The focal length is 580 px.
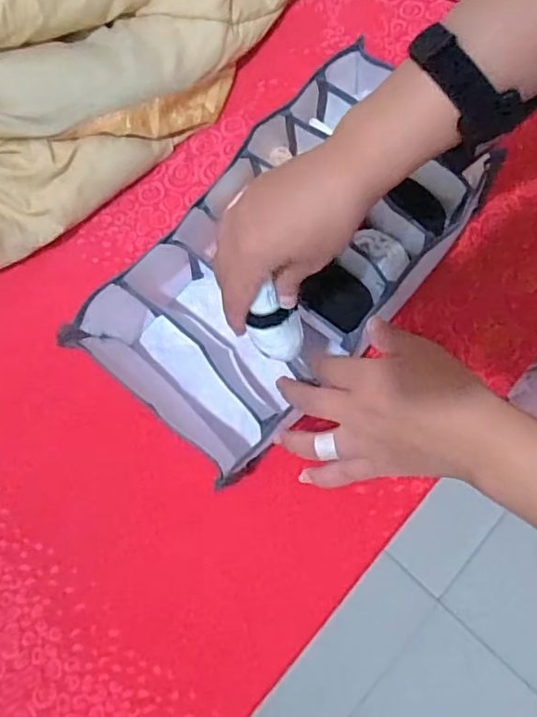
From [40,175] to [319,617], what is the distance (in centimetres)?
48.0

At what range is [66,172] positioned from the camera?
55.4 cm

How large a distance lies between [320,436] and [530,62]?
0.26 m

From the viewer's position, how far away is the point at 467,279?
1.821 feet

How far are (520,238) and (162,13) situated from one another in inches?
16.78

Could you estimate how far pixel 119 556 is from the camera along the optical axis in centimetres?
57.5

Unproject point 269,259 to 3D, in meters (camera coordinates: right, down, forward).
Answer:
(0.002, -0.066, 0.346)

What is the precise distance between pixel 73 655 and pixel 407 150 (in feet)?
1.66

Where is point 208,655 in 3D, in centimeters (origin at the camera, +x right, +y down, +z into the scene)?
(-4.9, 23.9, 55.9)

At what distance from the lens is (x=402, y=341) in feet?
1.30

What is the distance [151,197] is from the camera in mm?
590

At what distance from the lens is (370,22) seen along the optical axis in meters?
0.58

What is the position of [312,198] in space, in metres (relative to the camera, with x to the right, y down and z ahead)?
(0.027, -0.100, 0.330)

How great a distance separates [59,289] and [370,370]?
348 millimetres

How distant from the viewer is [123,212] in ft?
1.94

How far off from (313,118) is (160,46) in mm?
175

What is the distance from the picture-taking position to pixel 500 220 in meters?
0.56

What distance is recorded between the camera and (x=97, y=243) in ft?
1.94
